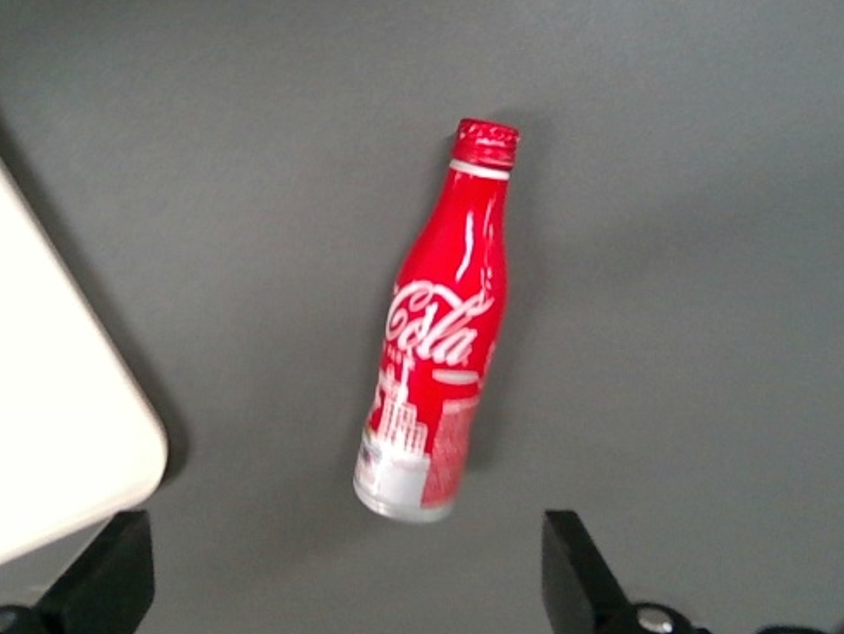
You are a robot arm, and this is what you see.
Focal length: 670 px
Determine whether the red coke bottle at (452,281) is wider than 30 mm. yes
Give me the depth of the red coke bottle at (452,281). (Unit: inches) Its depth is about 11.1 in.
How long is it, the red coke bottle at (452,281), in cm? Probably 18.4 cm.
